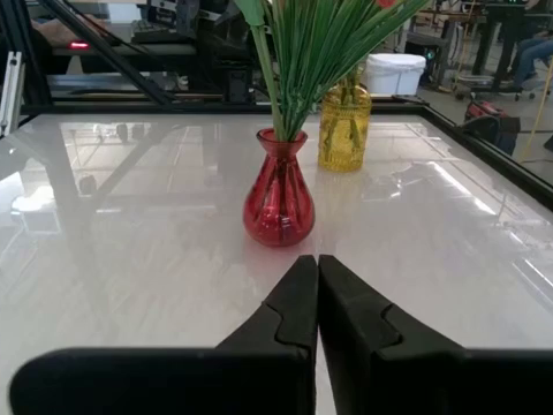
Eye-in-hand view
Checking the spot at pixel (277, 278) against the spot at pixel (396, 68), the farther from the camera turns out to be the spot at pixel (396, 68).
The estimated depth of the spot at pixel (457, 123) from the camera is 65.2 cm.
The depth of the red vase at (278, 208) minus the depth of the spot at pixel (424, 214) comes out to -7.8 cm.
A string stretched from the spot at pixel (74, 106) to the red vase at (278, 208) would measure 54.0 cm.
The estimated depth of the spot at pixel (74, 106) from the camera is 67.8 cm.
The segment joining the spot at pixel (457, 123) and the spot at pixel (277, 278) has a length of 51.7 cm.
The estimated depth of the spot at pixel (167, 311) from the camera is 26.8 cm.
